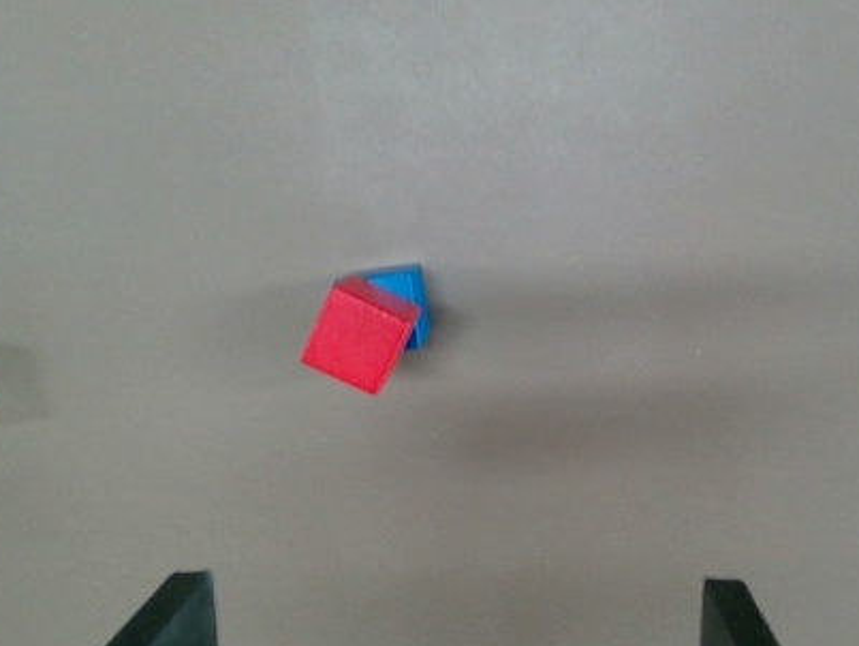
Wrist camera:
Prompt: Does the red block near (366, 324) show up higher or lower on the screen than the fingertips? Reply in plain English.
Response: In the photo, the red block near (366, 324) appears higher than the fingertips.

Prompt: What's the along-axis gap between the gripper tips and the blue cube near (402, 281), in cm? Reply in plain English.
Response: Projected onto the approach axis, the distance from the fingertips to the blue cube near (402, 281) comes to 35.7 centimeters.

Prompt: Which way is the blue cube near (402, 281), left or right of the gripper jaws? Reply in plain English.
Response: Aligning the TCP with the blue cube near (402, 281) requires a shift to the left.

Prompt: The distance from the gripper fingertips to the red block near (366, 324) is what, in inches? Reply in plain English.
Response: Straight-line range from the fingertips to the red block near (366, 324): 12.3 inches.

